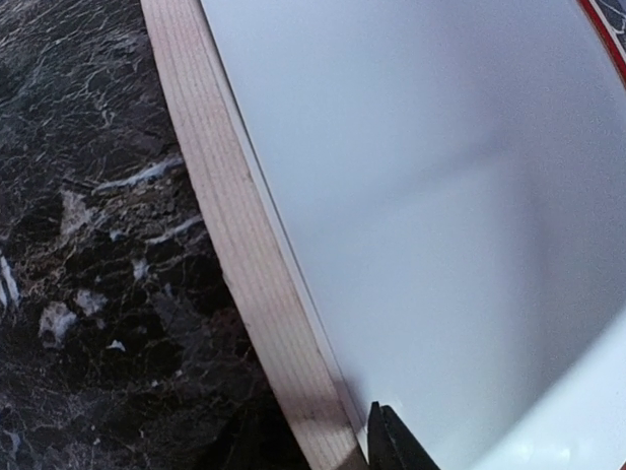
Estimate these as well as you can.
1. Tell me the distance between the camera and pixel 565,450. Use a full sentence.
Pixel 565,450 has a depth from the camera of 0.112 metres.
2. How far into the scene is pixel 470,413, counting from the camera? Use a full sentence.
Pixel 470,413 is at a depth of 0.109 metres.
3. What's the camera's distance to pixel 16,107? Use a full sentence.
Along the camera's viewing axis, pixel 16,107 is 0.090 metres out.
4. How far away from the viewer does pixel 179,48 sit? Use a full sentence.
From the lens, pixel 179,48 is about 0.101 metres away.
5. Pixel 130,101 closer than 0.22 metres to the lens? Return a boolean.
true
